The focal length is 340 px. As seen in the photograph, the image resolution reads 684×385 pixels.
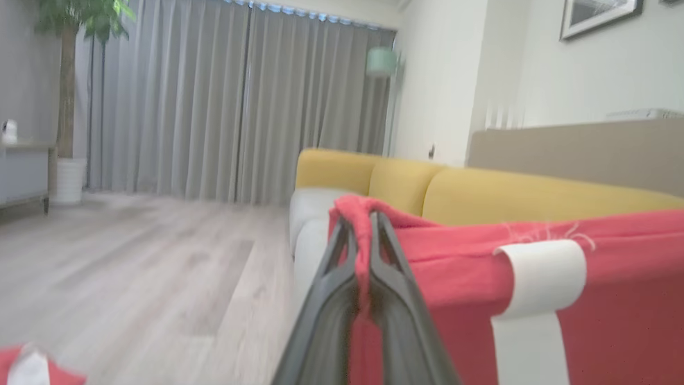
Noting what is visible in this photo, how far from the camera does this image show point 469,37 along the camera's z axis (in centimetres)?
203.9

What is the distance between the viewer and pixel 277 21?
3.560 m

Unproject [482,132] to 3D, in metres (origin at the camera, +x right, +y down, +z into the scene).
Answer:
(0.777, -0.333, 1.826)

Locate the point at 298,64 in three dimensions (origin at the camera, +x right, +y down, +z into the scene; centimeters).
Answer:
(-45.1, -135.5, 364.0)

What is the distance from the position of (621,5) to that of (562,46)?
0.363 metres

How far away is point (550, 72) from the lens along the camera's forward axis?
171.1cm

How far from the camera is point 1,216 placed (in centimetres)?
228.4

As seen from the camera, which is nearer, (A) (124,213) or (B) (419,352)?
(B) (419,352)

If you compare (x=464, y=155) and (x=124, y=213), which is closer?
(x=464, y=155)

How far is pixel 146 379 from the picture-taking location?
37.48 inches

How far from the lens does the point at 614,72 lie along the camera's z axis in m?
1.329

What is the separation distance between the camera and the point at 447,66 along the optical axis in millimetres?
2350

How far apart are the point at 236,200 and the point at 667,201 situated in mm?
3564

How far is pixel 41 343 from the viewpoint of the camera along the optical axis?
106.0 cm

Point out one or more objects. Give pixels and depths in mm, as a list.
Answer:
- curtains (229, 97): 3586 mm

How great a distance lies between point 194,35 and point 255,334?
3.268 m

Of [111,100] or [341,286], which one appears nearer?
[341,286]

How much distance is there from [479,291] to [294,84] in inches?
149.46
